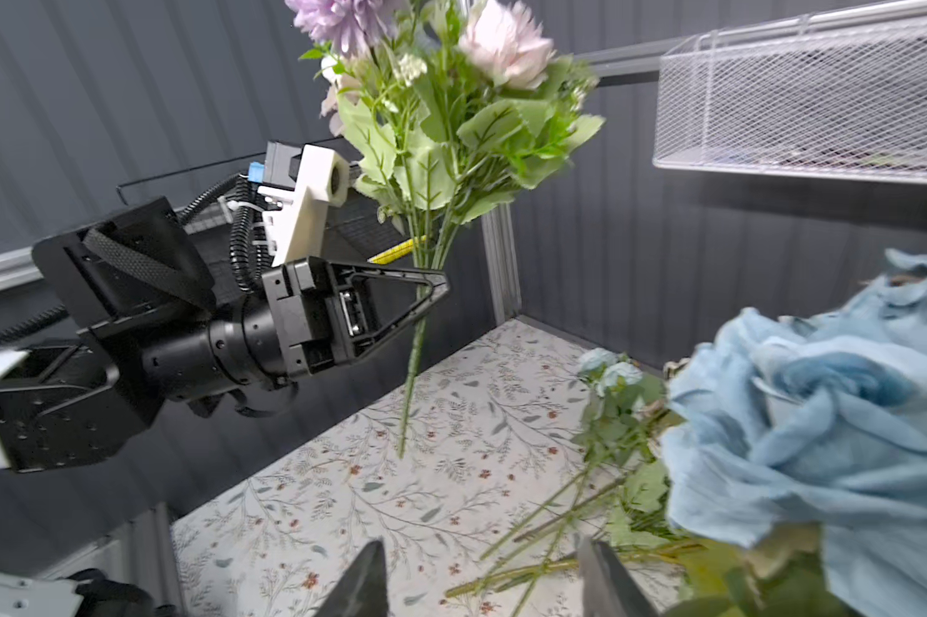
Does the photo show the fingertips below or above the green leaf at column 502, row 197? below
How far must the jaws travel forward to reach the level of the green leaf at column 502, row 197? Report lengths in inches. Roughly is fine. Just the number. 9
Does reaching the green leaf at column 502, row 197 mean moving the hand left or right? right
